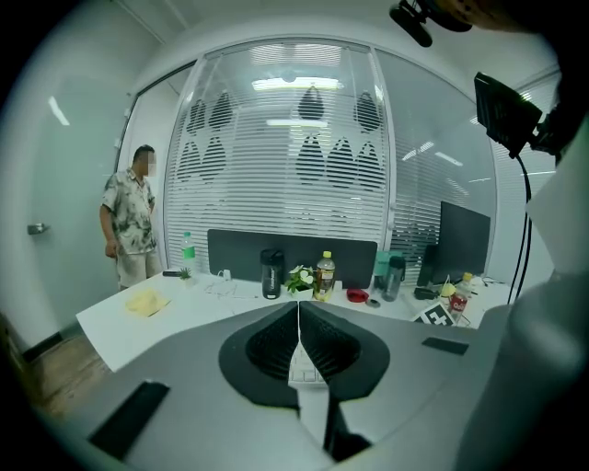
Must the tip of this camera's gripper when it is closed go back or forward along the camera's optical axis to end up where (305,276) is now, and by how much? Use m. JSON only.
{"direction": "forward", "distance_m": 0.378}

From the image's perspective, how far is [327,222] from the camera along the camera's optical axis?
0.632 m

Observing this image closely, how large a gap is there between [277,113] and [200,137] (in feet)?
1.509

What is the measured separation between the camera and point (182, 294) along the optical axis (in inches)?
18.08

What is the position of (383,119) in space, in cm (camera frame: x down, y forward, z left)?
(-61.4, 53.2, -46.4)

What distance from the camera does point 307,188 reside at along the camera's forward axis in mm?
623

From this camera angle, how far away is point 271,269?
1.616 ft

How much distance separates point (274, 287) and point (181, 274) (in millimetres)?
426

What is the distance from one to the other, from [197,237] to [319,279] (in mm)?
665

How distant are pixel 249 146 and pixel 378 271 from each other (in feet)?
2.873

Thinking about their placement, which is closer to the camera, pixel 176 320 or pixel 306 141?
pixel 176 320

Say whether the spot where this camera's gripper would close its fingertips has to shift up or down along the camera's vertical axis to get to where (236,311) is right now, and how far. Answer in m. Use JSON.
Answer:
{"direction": "down", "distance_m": 0.217}

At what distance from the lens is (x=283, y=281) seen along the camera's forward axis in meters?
0.598

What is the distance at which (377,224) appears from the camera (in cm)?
61.3

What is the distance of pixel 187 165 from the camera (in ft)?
2.074

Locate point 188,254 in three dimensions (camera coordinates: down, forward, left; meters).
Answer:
(0.089, 0.542, 0.491)

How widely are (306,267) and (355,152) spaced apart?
59.7cm

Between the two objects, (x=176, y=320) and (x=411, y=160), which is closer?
(x=176, y=320)

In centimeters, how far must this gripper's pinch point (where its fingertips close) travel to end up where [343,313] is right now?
3.7

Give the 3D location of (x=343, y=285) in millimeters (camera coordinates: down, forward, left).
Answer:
(236, 606, -225)

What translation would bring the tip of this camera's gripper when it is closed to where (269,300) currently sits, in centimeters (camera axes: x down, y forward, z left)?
(20.7, 40.7, 11.2)

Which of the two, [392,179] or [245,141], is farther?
[245,141]

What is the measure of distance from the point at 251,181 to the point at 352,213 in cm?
50.7

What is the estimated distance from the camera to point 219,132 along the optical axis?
603 mm

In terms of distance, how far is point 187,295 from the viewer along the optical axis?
0.462 m
